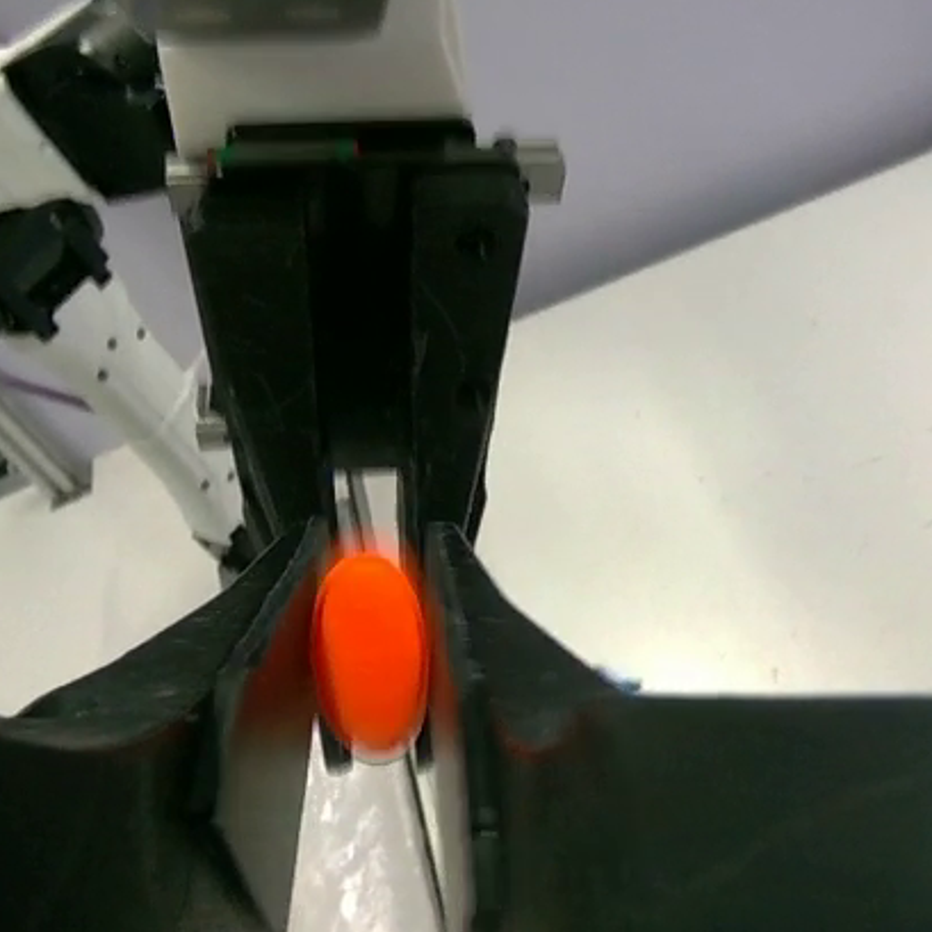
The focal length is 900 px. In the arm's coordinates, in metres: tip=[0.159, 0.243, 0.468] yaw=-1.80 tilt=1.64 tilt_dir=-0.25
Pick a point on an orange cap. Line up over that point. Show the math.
Orange cap: at (372, 652)
Going straight down, the gripper lands: below the image
Gap right in the image ≈ 0.004 m
Gap up in the image ≈ -0.028 m (as if seen from straight overhead; perspective puts the point's pixel above the landing spot)
Image right, in the arm's axes = (cos(yaw), sin(yaw)) = (cos(-1.80), sin(-1.80)) = (-0.227, -0.974)
Image up, in the arm's axes = (-sin(yaw), cos(yaw)) = (0.974, -0.227)
Move = gap right × image right + gap up × image up = 0.004 × (-0.227, -0.974) + (-0.028) × (0.974, -0.227) = (-0.028, 0.002) m
Target = tip + move = (0.159, 0.243) + (-0.028, 0.002) = (0.131, 0.245) m
Distance to move = √((-0.028)² + 0.002²) = 0.028 m
Lined up before the move (within 0.02 m)? 0.028 ≥ 0.02, so no
